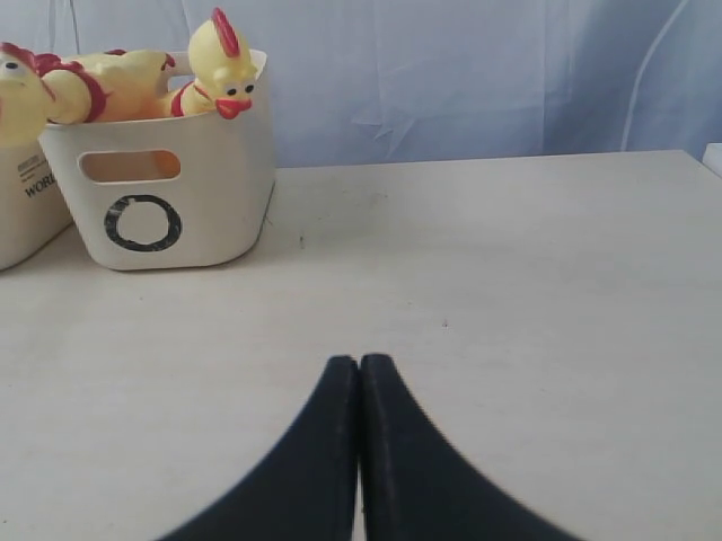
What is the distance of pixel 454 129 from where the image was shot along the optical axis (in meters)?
0.786

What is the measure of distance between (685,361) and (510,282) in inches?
5.34

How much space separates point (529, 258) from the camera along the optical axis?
1.616 feet

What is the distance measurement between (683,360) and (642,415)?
6.5cm

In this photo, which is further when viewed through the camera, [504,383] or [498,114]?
[498,114]

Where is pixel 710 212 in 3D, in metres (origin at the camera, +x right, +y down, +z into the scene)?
(0.338, -0.034, 0.541)

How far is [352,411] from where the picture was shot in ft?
0.301

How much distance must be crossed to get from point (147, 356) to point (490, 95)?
0.560 meters

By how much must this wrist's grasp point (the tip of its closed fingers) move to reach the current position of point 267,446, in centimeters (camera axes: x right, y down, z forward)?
(-5.4, 8.8, 21.6)

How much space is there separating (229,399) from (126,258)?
0.201 m

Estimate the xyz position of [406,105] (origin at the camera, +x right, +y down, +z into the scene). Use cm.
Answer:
(6.6, -19.8, 77.5)

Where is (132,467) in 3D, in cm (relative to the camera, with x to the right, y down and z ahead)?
(-13.3, 13.0, 33.0)

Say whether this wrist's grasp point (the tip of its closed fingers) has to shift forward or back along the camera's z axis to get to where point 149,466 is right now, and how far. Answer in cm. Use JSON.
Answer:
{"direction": "forward", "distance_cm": 21.0}

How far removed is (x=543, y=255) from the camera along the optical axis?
1.623ft

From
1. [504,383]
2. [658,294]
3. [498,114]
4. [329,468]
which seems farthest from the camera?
[498,114]

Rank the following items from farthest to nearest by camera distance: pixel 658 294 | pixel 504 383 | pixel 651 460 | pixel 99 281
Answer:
1. pixel 99 281
2. pixel 658 294
3. pixel 504 383
4. pixel 651 460

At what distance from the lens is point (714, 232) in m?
0.511

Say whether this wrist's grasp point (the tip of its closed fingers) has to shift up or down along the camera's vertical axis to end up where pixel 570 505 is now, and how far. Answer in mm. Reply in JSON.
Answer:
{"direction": "down", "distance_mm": 103}

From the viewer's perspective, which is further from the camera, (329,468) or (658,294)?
(658,294)

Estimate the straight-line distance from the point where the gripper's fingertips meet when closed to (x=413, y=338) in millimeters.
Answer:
295

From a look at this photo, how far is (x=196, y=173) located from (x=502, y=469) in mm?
313

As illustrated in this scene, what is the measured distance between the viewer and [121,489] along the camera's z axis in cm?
31.8

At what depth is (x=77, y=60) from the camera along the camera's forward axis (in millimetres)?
454

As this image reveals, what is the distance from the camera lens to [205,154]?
1.468 ft

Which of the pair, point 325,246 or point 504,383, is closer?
point 504,383

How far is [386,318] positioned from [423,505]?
1.211 ft

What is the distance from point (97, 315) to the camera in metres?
0.460
